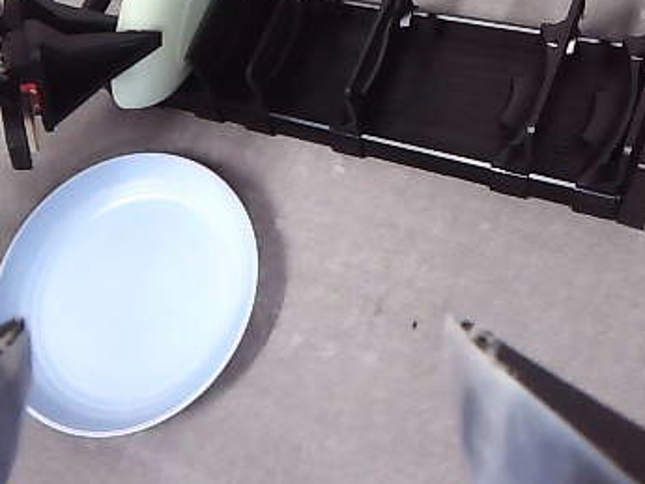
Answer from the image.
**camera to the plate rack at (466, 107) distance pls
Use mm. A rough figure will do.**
564

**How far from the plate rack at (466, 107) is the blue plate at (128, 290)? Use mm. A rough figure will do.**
262

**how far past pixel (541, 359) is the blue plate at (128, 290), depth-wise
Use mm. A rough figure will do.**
78

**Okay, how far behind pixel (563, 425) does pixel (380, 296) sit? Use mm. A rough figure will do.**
437

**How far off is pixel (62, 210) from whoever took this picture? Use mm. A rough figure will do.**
602

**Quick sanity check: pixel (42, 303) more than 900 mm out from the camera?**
no

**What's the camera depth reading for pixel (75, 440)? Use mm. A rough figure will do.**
557

